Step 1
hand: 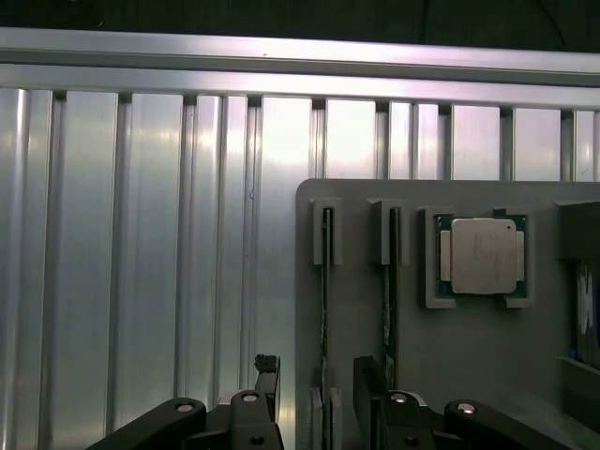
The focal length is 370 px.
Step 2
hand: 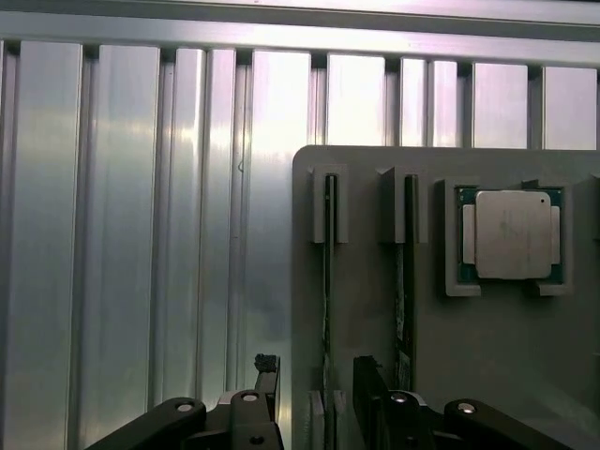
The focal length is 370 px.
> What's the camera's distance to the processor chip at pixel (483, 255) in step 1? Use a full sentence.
The distance from the camera to the processor chip at pixel (483, 255) in step 1 comes out to 8.2 inches.
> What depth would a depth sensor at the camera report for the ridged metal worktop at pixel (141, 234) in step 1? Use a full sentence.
The camera is separated from the ridged metal worktop at pixel (141, 234) in step 1 by 8.8 inches.
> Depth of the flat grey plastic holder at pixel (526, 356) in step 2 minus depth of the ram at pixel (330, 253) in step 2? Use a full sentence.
The range offset of the flat grey plastic holder at pixel (526, 356) in step 2 beyond the ram at pixel (330, 253) in step 2 is 1.1 inches.
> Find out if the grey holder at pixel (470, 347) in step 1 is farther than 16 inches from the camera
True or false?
False.
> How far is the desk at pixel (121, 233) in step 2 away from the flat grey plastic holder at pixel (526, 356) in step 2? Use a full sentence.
The Euclidean distance from the desk at pixel (121, 233) in step 2 to the flat grey plastic holder at pixel (526, 356) in step 2 measures 8.6 inches.
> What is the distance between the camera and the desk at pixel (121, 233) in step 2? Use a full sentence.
Seen from the camera, the desk at pixel (121, 233) in step 2 lies at a depth of 7.4 inches.
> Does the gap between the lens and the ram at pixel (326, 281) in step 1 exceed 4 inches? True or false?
True.
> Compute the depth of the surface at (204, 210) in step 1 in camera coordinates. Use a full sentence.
The photo places the surface at (204, 210) in step 1 at a depth of 8.9 inches.
